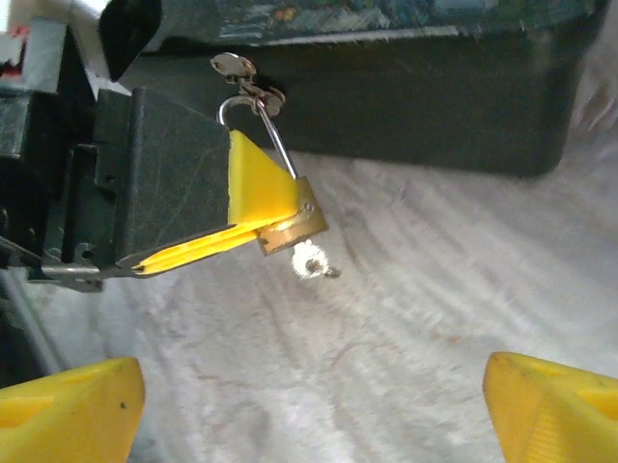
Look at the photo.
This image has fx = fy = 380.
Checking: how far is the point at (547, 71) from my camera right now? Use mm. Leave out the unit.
107
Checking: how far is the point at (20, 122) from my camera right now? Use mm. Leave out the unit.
93
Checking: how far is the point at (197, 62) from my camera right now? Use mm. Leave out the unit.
162
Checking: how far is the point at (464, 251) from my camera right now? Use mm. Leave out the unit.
171
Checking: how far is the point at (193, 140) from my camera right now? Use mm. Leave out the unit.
124
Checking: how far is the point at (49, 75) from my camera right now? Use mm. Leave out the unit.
110
